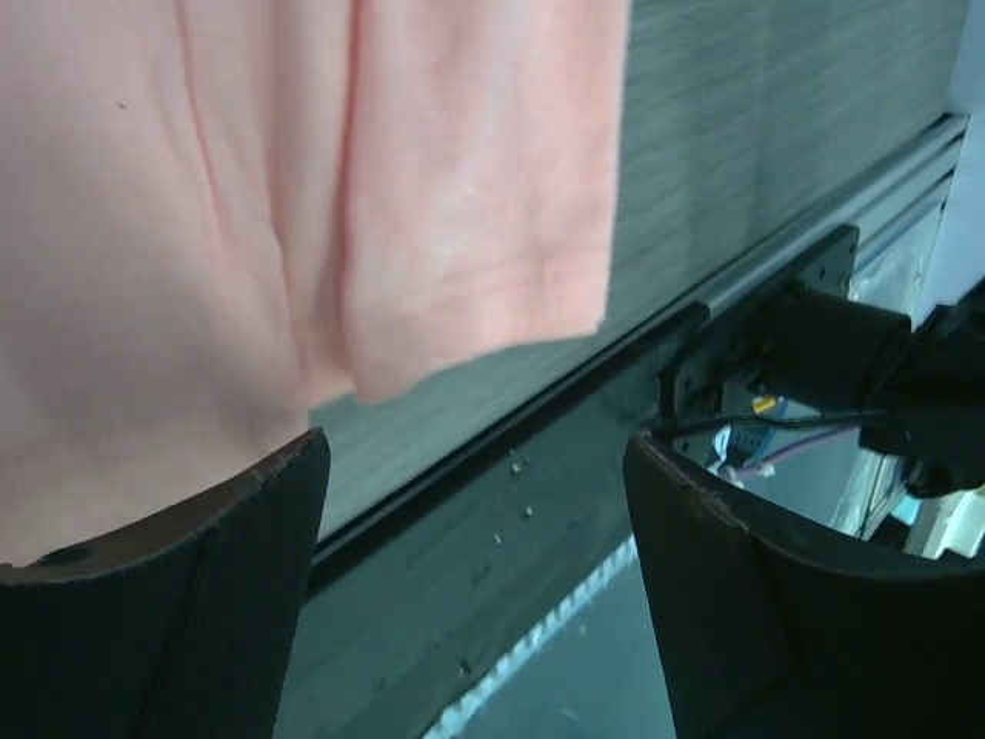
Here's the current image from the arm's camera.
With respect to the gripper, is the pink cloth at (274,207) located on the left or on the right? left
